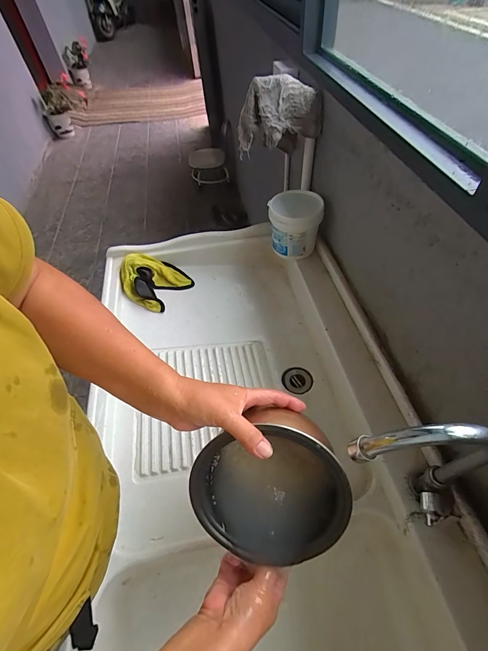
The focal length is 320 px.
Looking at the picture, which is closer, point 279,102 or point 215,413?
point 215,413

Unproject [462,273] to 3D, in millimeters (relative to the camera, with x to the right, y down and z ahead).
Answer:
(264, -62, 375)

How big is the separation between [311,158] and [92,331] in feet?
2.267

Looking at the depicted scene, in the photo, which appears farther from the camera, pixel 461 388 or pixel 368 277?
pixel 368 277

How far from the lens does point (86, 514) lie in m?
0.299

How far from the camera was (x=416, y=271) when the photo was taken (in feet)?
1.534

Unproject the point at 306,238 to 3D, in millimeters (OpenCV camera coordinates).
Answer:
(150, -205, 753)

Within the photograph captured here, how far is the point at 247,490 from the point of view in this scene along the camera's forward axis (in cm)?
37.8

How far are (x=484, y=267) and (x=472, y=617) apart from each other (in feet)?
1.392

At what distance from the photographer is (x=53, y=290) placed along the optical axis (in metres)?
0.327

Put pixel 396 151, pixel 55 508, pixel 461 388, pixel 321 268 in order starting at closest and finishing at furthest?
pixel 55 508 < pixel 461 388 < pixel 396 151 < pixel 321 268

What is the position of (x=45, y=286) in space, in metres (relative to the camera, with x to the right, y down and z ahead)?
(-0.198, -0.038, 0.326)

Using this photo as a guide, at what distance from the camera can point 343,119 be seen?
0.620 metres

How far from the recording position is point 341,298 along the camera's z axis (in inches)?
27.97

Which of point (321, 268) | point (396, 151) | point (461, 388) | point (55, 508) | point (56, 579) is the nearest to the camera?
point (55, 508)

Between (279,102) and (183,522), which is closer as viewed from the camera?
(183,522)

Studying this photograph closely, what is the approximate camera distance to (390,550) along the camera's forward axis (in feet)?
1.569

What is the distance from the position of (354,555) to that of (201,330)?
0.543 meters

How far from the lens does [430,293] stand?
447mm

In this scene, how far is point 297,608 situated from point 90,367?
559 mm

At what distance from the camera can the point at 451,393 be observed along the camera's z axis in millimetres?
442

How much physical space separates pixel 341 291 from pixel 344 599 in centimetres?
58.6

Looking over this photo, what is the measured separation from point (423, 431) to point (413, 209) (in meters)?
0.314
